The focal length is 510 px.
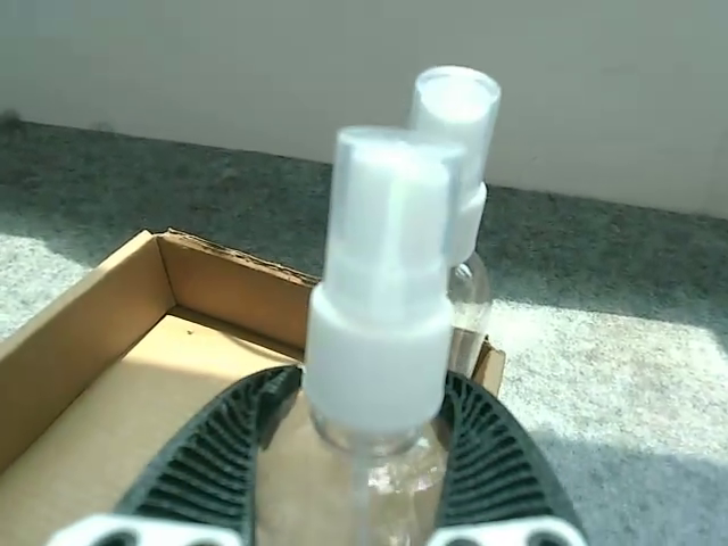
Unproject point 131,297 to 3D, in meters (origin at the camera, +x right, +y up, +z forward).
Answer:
(-0.098, -0.010, 0.206)

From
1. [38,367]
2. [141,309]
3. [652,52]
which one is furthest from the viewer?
[652,52]

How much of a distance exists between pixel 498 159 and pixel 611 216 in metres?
0.082

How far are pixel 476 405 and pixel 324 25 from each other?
10.02 inches

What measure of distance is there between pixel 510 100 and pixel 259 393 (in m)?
0.262

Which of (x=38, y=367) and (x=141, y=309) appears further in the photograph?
(x=141, y=309)

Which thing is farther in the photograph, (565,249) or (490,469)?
(565,249)

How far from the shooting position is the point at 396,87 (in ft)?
1.014

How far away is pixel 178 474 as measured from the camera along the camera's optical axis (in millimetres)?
83

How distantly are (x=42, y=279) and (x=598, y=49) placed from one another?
31.0 centimetres

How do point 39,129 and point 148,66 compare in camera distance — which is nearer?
point 148,66

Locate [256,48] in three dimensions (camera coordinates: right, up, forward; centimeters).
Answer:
(-7.0, 13.2, 30.1)

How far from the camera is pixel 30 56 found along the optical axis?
0.316 meters

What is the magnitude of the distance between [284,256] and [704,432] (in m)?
0.210

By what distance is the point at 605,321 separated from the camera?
261 mm

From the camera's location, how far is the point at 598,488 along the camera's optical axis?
19.4cm

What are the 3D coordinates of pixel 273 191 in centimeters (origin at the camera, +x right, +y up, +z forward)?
(-6.4, 5.0, 31.5)

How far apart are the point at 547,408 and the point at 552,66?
0.193 meters

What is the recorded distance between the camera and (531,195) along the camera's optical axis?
34.3 centimetres

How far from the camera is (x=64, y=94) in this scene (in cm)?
33.1

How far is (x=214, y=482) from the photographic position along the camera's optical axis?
0.084 meters

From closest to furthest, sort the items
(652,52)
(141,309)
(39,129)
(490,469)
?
(490,469) → (141,309) → (652,52) → (39,129)

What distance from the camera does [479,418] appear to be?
0.322ft
